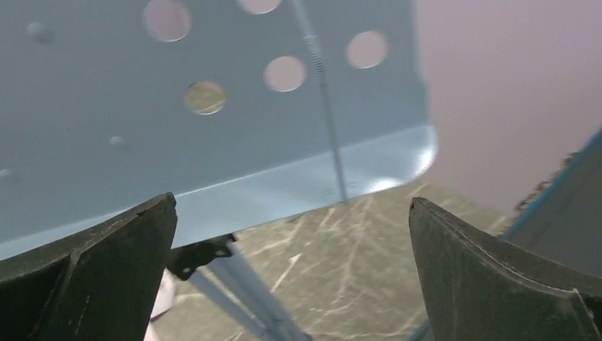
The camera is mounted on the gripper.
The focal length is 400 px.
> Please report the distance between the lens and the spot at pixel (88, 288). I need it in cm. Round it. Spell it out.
nine centimetres
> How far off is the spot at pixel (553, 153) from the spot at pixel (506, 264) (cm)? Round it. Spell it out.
sixty-three centimetres
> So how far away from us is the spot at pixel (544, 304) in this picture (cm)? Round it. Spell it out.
six centimetres
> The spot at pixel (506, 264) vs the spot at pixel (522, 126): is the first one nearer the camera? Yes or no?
yes
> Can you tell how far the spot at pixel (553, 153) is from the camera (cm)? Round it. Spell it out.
sixty-one centimetres
